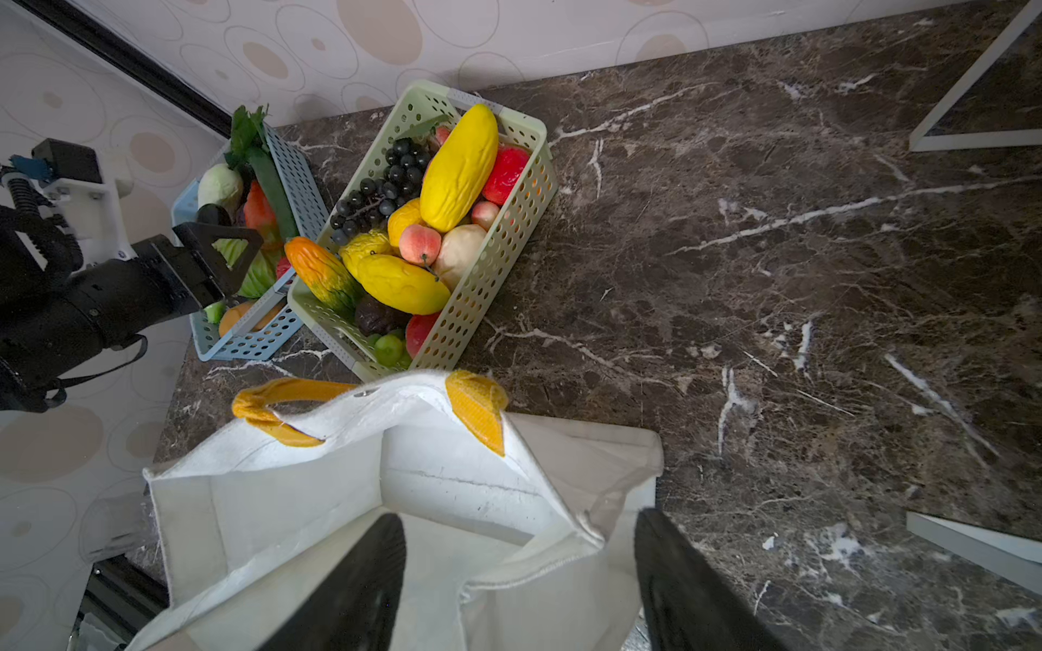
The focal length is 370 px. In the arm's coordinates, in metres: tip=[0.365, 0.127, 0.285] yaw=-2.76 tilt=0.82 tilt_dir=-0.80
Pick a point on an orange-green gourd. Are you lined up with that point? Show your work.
Orange-green gourd: pixel (322, 269)
Going straight down, the gripper lands at: (626, 460)
Offset right in the image ≈ -0.301 m
Offset up in the image ≈ 0.187 m
Image right, in the arm's axes = (cos(yaw), sin(yaw)) = (cos(-2.76), sin(-2.76)) = (-0.928, -0.372)
Image up, in the arm's axes = (-sin(yaw), cos(yaw)) = (0.372, -0.928)
Move = offset right · image right + offset up · image up = -0.301 · (-0.928, -0.372) + 0.187 · (0.372, -0.928) = (0.349, -0.062) m
Goal = tip + move = (0.365, 0.127) + (0.349, -0.062) = (0.714, 0.065) m
Distance to move = √(0.349² + (-0.062)²) = 0.354 m
Lined up (within 0.02 m)? 0.354 ≥ 0.02, so no
